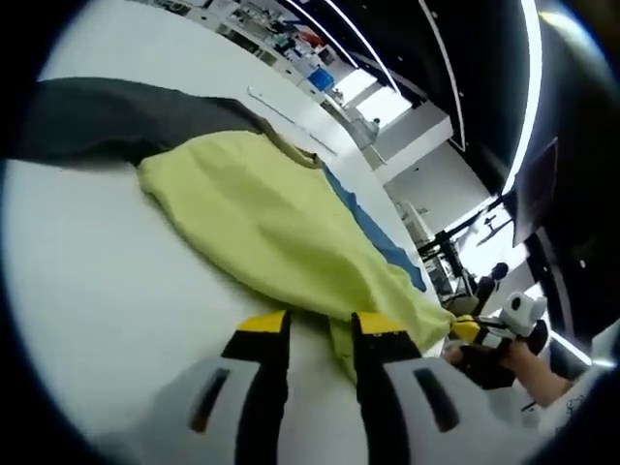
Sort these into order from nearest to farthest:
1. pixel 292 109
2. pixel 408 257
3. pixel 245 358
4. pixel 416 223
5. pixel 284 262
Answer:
pixel 245 358 → pixel 284 262 → pixel 292 109 → pixel 408 257 → pixel 416 223

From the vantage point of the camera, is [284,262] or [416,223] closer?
[284,262]

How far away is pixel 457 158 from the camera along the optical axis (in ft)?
13.745

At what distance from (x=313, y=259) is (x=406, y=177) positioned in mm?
5463

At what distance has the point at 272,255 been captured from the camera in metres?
0.140

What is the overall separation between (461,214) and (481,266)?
1359mm

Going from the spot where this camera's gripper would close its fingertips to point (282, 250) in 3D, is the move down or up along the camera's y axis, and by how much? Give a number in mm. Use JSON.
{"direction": "up", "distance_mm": 34}

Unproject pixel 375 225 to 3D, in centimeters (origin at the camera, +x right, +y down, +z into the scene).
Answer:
(12.2, -0.5, 43.4)

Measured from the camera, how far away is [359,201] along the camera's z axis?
0.442 m

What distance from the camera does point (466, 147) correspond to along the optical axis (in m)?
3.828

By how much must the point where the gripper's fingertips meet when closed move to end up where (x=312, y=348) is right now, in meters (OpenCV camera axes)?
(-0.003, 0.041, 0.012)

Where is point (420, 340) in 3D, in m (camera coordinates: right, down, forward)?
(0.107, 0.119, 0.172)

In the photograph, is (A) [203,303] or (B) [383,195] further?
(B) [383,195]

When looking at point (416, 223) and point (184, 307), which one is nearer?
point (184, 307)

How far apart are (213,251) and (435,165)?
5.614 metres

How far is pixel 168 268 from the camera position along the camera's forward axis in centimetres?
8.9

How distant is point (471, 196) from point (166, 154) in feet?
17.792

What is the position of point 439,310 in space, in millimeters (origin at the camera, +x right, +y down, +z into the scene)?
(166, 115, 230)

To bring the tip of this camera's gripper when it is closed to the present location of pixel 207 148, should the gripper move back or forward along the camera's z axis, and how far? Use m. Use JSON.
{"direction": "forward", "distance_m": 0.027}

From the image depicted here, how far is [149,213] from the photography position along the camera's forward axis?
0.304 feet

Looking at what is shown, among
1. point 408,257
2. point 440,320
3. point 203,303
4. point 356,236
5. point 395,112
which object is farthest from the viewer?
point 395,112

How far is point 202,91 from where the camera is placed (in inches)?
7.94

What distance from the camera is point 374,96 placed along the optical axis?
5273mm

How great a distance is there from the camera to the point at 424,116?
12.024 ft

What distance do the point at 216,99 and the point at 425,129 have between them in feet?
15.197

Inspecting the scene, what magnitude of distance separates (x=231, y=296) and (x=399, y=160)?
468.3 cm

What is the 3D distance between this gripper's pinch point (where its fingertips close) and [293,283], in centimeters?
2.2
